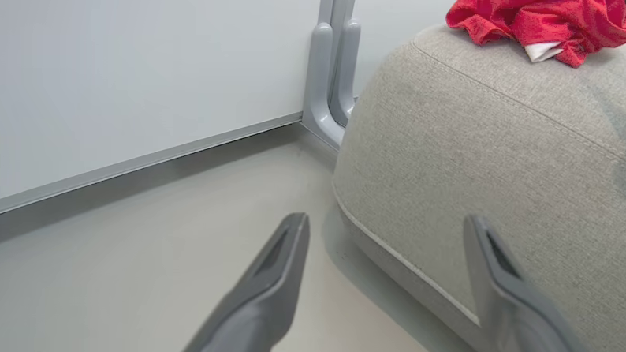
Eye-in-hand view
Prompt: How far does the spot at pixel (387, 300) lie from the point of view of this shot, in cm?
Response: 51.8

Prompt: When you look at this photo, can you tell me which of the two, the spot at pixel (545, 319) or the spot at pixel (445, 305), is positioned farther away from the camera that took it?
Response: spot at pixel (445, 305)

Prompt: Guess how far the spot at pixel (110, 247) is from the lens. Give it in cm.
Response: 53.6

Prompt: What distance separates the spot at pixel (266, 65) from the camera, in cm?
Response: 62.2

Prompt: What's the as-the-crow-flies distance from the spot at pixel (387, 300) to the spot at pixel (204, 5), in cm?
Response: 44.9

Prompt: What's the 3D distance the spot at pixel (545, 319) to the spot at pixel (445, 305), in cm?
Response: 37.9

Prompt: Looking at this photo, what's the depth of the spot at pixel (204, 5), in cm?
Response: 50.9

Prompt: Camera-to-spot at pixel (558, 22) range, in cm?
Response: 33.1

